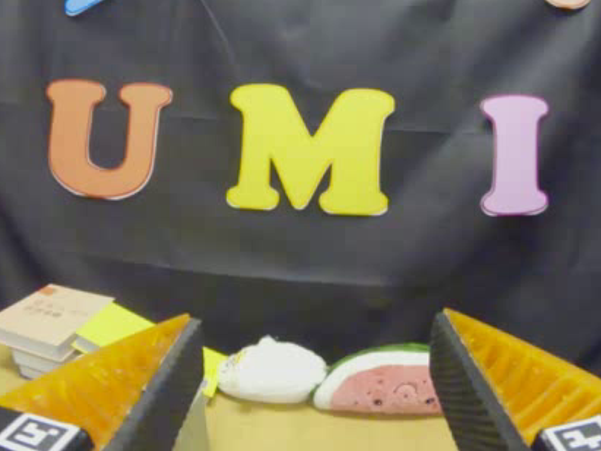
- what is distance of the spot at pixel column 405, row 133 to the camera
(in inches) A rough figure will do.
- 37 inches.
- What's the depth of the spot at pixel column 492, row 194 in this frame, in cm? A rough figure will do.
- 95 centimetres.
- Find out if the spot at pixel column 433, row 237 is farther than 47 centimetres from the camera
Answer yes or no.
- Yes.
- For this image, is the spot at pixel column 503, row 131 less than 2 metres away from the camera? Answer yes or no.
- Yes.
